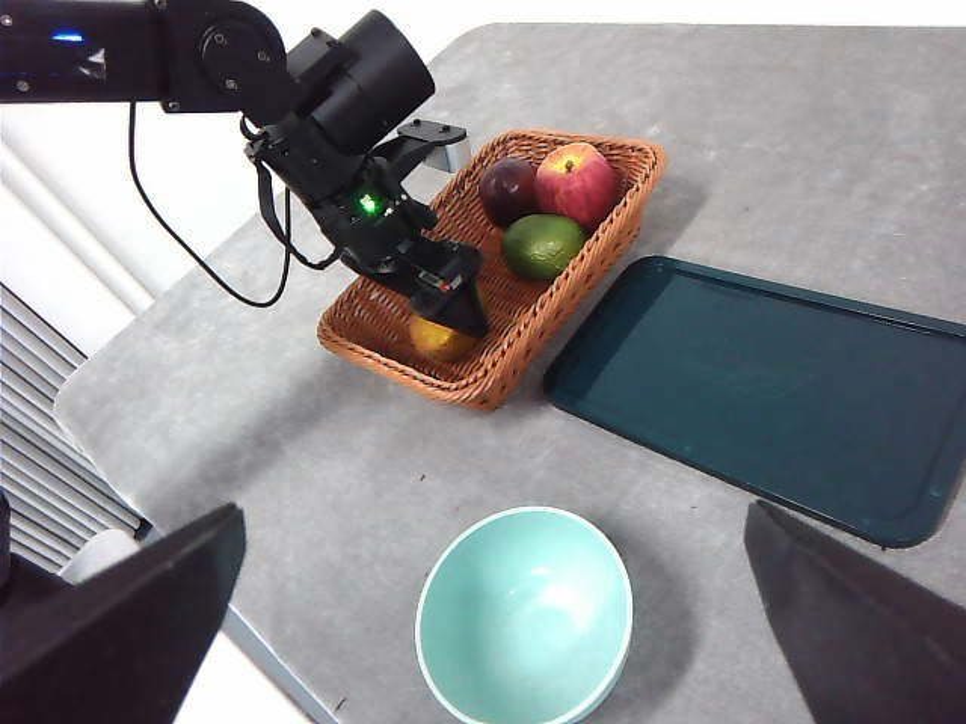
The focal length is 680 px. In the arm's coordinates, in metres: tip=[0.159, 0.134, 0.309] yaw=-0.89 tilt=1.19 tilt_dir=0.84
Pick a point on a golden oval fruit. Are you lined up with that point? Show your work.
Golden oval fruit: at (438, 340)
Going straight down, the gripper lands: below the image
Offset right in the image ~ -0.135 m
Offset up in the image ~ 0.321 m
Image right, in the arm's axes = (cos(yaw), sin(yaw)) = (cos(-0.89), sin(-0.89)) = (0.629, -0.777)
Image up, in the arm's axes = (-sin(yaw), cos(yaw)) = (0.777, 0.629)
Move = offset right * image right + offset up * image up = -0.135 * (0.629, -0.777) + 0.321 * (0.777, 0.629) = (0.165, 0.307) m
Target = tip + move = (0.159, 0.134) + (0.165, 0.307) = (0.324, 0.441) m
Length of the move = sqrt(0.165**2 + 0.307**2) = 0.349 m
Lined up (within 0.02 m)? 0.349 >= 0.02, so no
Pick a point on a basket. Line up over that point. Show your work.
Basket: at (500, 377)
Going straight down, the gripper lands: below the image
Offset right in the image ~ -0.088 m
Offset up in the image ~ 0.272 m
Image right, in the arm's axes = (cos(yaw), sin(yaw)) = (cos(-0.89), sin(-0.89)) = (0.629, -0.777)
Image up, in the arm's axes = (-sin(yaw), cos(yaw)) = (0.777, 0.629)
Move = offset right * image right + offset up * image up = -0.088 * (0.629, -0.777) + 0.272 * (0.777, 0.629) = (0.156, 0.239) m
Target = tip + move = (0.159, 0.134) + (0.156, 0.239) = (0.315, 0.373) m
Length of the move = sqrt(0.156**2 + 0.239**2) = 0.285 m
Lined up already (within 0.02 m)? 0.285 >= 0.02, so no
